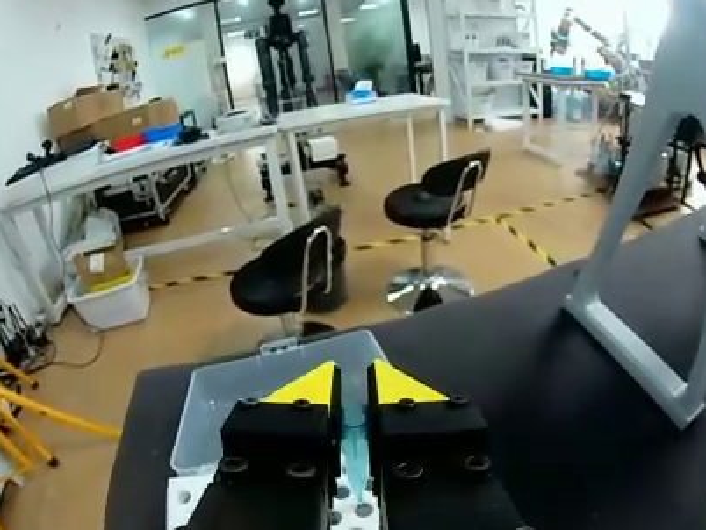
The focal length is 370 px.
So how much further back is point (425, 383) than the tip box located at (208, 425), then? [centimetres] No need to be exact. -> Approx. 3cm.
Is the distance from the camera to point (626, 28) smaller than the distance from the camera to point (547, 350)? -> No.
How far from the camera would you say point (597, 437) is? [centimetres] No need to be exact. -> Approx. 19cm.
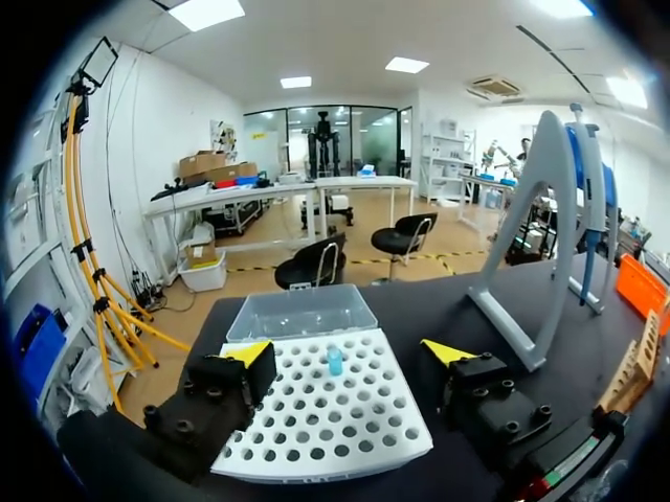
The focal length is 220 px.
So how much further back is point (436, 269) than point (281, 448), then? [centimetres] No need to be exact. -> Approx. 181cm.
Is the distance from the camera to point (209, 150) smaller than the distance from the camera to the white tip box located at (326, 419)? -> No.
How far from the camera would you say point (504, 348) is? [centimetres] No need to be exact. -> Approx. 21cm.
